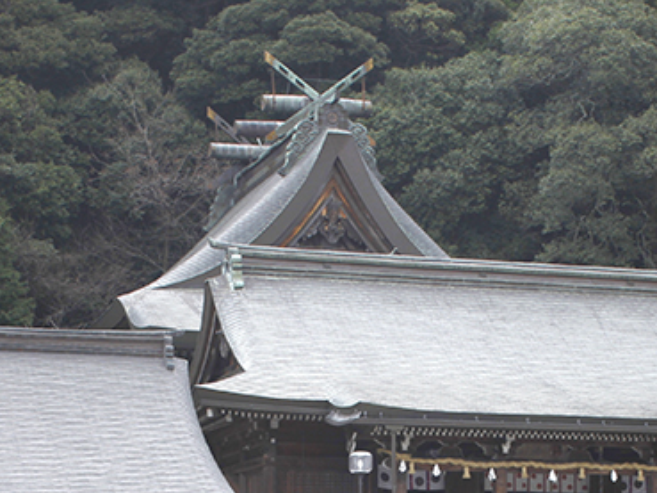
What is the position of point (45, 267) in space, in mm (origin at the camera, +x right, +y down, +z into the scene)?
(-8370, 635, 49991)

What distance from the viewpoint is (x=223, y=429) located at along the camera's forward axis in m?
30.6

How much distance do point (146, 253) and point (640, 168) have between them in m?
16.3

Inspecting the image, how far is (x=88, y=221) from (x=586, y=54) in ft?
55.7

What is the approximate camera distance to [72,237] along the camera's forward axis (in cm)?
5297

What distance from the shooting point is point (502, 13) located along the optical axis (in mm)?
56645

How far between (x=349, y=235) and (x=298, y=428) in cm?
1137

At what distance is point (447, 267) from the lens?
3345cm

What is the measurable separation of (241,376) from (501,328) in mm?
6269

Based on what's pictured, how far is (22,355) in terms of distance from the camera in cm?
2695

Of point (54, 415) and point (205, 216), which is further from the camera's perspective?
point (205, 216)

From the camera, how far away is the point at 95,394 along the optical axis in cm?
2629

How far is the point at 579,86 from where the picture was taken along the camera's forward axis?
159 ft

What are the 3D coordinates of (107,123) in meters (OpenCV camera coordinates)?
(-7.02, -3.91, 53.78)

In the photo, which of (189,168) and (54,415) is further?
(189,168)

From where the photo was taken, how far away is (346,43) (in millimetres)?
54424

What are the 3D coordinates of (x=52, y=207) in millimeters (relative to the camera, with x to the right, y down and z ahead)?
(-8436, -1196, 51709)

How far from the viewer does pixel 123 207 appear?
53156 mm

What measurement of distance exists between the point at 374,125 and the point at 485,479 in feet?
77.8

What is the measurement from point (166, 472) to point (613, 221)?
82.8ft

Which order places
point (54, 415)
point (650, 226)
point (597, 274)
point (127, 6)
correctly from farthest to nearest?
point (127, 6) > point (650, 226) > point (597, 274) > point (54, 415)

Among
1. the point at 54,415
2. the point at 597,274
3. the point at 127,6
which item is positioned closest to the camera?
the point at 54,415
